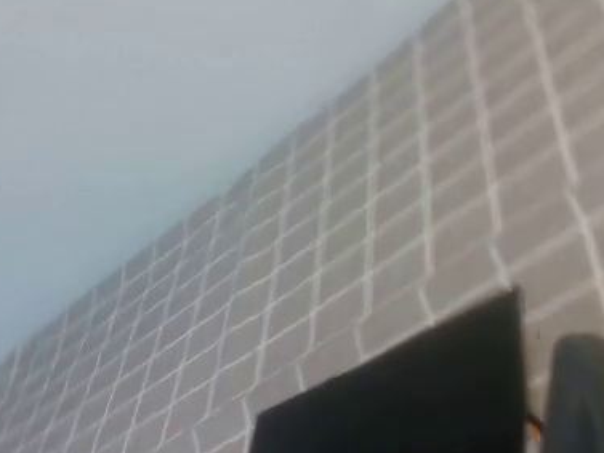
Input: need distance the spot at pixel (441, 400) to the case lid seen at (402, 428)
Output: 0.021 m.
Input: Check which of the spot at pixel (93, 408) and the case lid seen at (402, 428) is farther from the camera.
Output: The spot at pixel (93, 408).
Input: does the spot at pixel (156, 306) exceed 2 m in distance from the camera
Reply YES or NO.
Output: NO.
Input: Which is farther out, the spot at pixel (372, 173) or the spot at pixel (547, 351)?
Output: The spot at pixel (372, 173).
